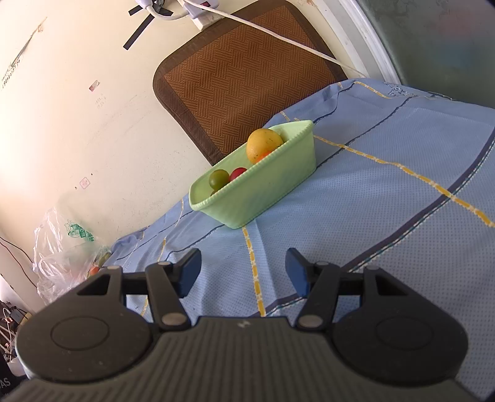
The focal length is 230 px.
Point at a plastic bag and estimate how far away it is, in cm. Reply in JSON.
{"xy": [67, 251], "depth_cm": 48.1}
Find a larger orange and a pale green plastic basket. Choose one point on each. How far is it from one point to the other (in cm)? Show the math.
Larger orange: at (263, 140), depth: about 32.4 cm
Pale green plastic basket: at (236, 204), depth: about 24.0 cm
Gap in the image plane: about 9.8 cm
Depth gap = 32.4 - 24.0 = 8.4 cm
Total distance = sqrt(gap in the image plane^2 + depth gap^2) = sqrt(9.8^2 + 8.4^2) = 12.9 cm
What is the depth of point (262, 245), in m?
0.20
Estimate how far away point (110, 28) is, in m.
0.37
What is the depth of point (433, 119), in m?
0.17
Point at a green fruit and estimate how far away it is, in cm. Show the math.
Location: (219, 177)
Edges: (210, 185), (227, 172)
Size in pixels = sqrt((227 - 210)^2 + (185 - 172)^2) = 21 px
True size: about 2.7 cm
Depth = focal length * true size / size in pixels = 230 * 2.7 / 21 = 29.6 cm
